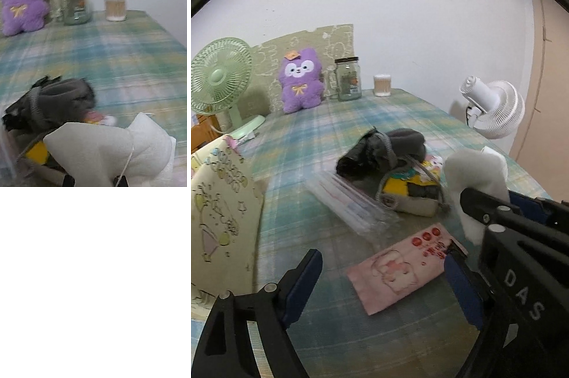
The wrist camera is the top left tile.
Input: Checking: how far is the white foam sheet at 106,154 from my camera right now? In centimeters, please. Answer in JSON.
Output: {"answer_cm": 10.8}
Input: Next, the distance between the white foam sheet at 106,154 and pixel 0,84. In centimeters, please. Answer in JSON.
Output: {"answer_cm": 27.4}
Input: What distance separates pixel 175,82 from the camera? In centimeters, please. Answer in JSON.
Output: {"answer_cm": 27.5}
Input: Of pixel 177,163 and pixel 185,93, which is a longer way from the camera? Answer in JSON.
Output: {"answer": "pixel 185,93"}
